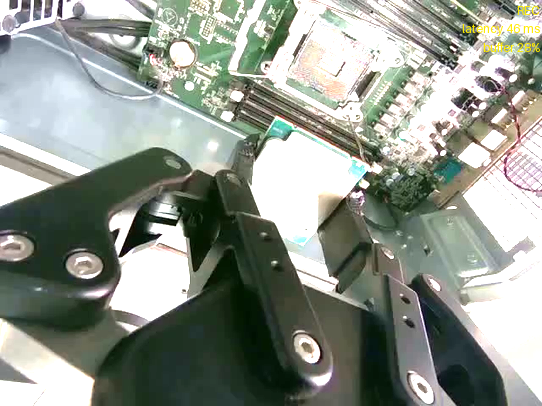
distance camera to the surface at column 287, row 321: 6.6cm
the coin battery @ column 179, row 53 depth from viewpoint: 27.3cm
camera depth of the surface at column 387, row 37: 26.6cm
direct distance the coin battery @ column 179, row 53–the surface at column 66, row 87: 9.0cm
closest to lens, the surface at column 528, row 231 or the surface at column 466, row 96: the surface at column 528, row 231
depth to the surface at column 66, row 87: 23.6cm
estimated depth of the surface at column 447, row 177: 33.0cm
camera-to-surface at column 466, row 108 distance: 28.8cm
